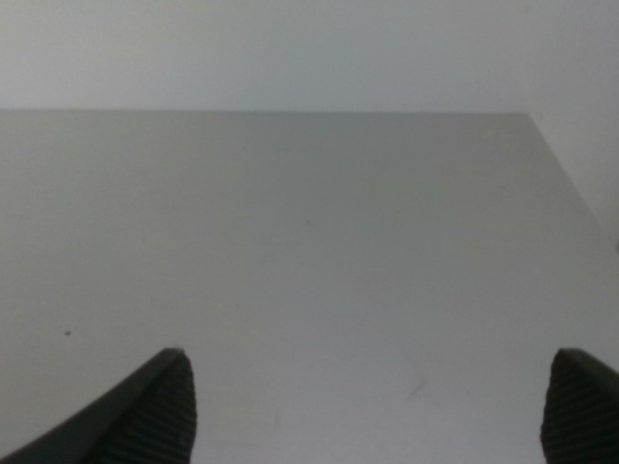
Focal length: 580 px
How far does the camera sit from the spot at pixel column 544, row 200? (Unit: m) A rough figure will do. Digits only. 0.49
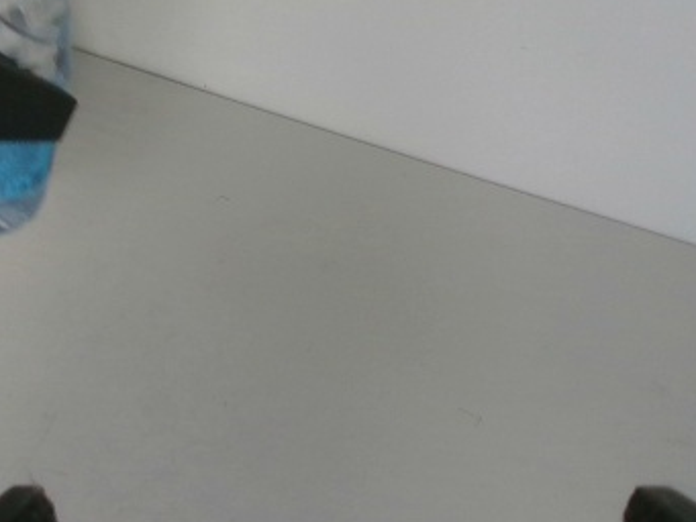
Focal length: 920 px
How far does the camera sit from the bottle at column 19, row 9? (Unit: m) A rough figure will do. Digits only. 0.36
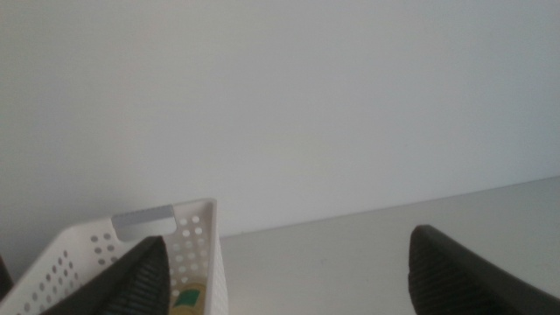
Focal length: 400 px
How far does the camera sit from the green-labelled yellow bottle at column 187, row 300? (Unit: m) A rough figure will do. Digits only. 0.45
